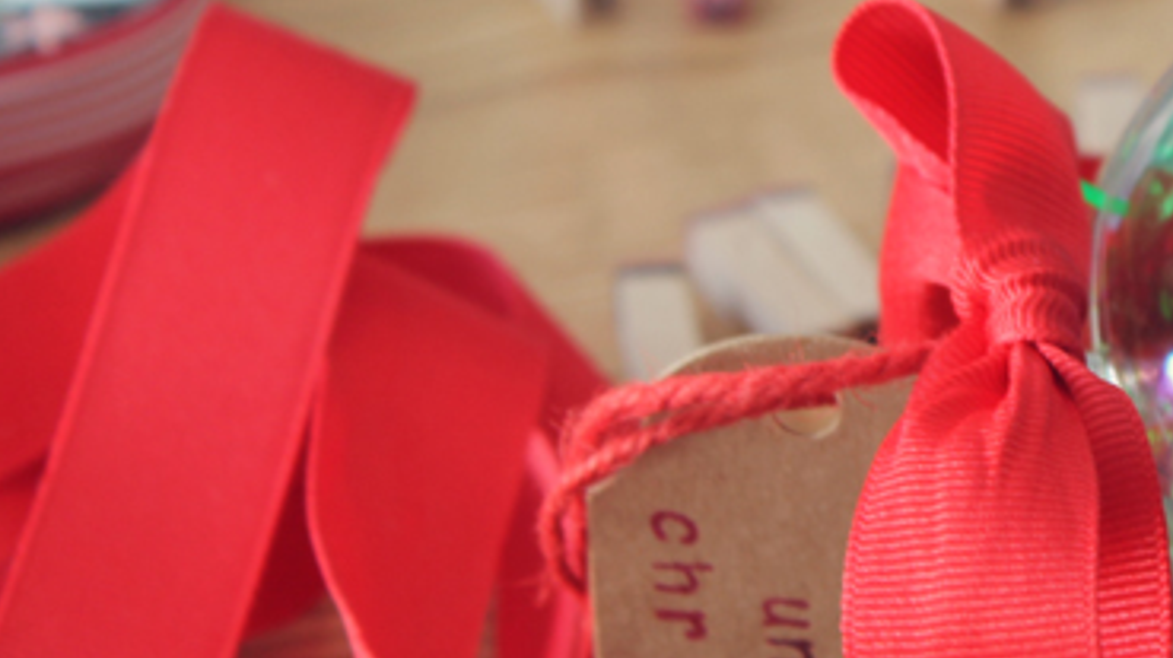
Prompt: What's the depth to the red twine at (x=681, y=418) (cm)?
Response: 24.0 cm

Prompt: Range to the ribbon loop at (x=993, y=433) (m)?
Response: 0.225 m

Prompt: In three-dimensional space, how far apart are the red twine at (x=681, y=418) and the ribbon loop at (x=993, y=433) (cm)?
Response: 3.1 cm

